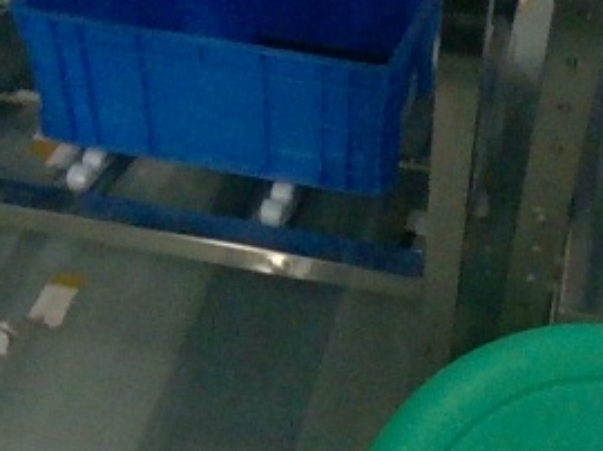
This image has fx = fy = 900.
which of the spot at pixel x=396, y=94 and the spot at pixel x=14, y=371 does the camera see from farther away the spot at pixel x=14, y=371
Checking: how far is the spot at pixel x=530, y=224 from my camera right now? around 0.868 metres
depth of the spot at pixel x=383, y=273 around 0.950 metres
camera to the spot at pixel x=365, y=217 distance pls around 1.180 metres
depth of the spot at pixel x=300, y=130 around 0.987 metres
Depth estimate for the spot at pixel x=320, y=114, please. around 0.967 metres
What is the Euclidean distance between the spot at pixel x=530, y=224 and the spot at pixel x=365, y=217? around 0.342 metres
